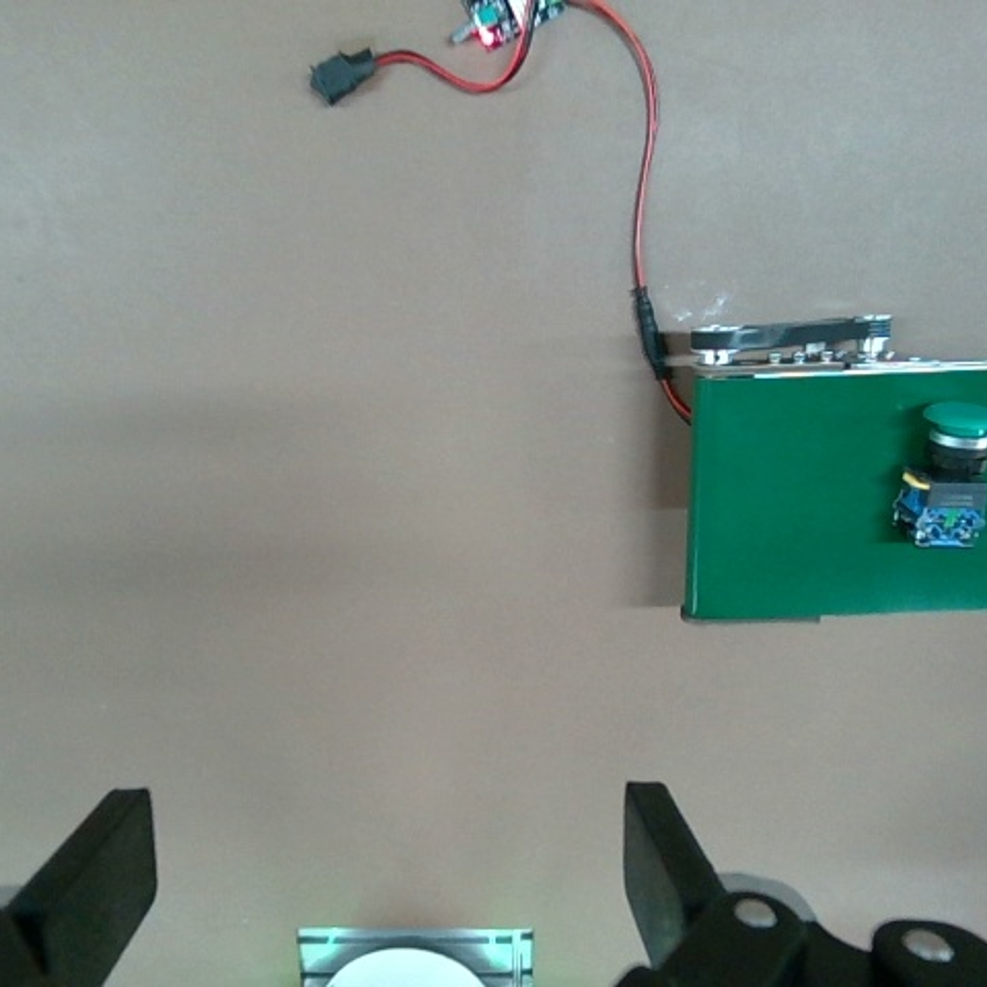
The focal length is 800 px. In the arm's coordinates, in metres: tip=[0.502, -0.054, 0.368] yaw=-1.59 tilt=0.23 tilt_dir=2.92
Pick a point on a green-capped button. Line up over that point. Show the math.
Green-capped button: pixel (961, 420)
Spot straight below the gripper: (454, 418)
Offset right in the image ~ 0.275 m
Offset up in the image ~ 0.016 m
Image right, in the arm's axes = (cos(yaw), sin(yaw)) = (cos(-1.59), sin(-1.59)) = (-0.019, -1.000)
Image up, in the arm's axes = (-sin(yaw), cos(yaw)) = (1.000, -0.019)
Move = offset right * image right + offset up * image up = 0.275 * (-0.019, -1.000) + 0.016 * (1.000, -0.019) = (0.011, -0.275) m
Goal = tip + move = (0.502, -0.054) + (0.011, -0.275) = (0.513, -0.329) m
Length of the move = sqrt(0.011**2 + (-0.275)**2) = 0.275 m
Lined up already (within 0.02 m)? 0.275 >= 0.02, so no
